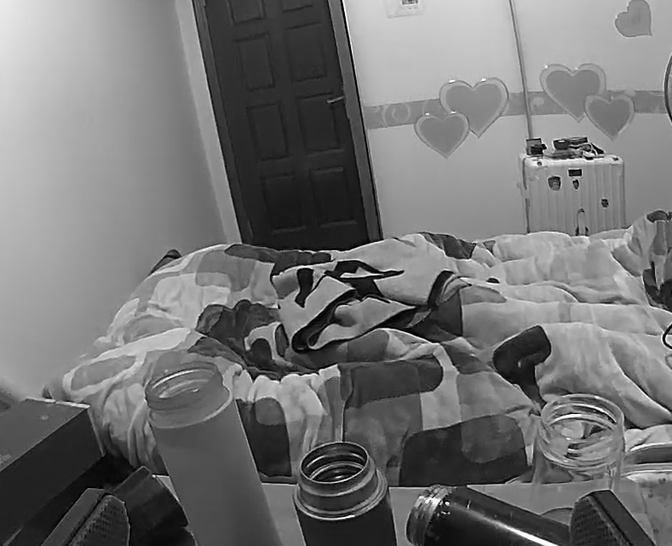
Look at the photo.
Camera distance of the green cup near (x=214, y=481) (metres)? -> 0.33 m.
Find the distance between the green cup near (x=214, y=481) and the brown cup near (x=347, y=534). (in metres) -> 0.10 m.
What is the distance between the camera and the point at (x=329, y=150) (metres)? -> 2.89 m.
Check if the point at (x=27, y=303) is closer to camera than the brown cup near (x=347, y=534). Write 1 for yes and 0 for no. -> 0
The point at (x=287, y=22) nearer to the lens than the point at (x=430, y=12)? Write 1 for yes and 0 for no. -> 0
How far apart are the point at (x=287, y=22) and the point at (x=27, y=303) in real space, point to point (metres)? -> 2.01 m.
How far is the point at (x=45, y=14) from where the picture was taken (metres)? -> 1.70 m.
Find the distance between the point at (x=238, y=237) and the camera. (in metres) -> 3.18 m.
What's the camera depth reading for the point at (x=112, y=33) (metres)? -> 2.15 m.
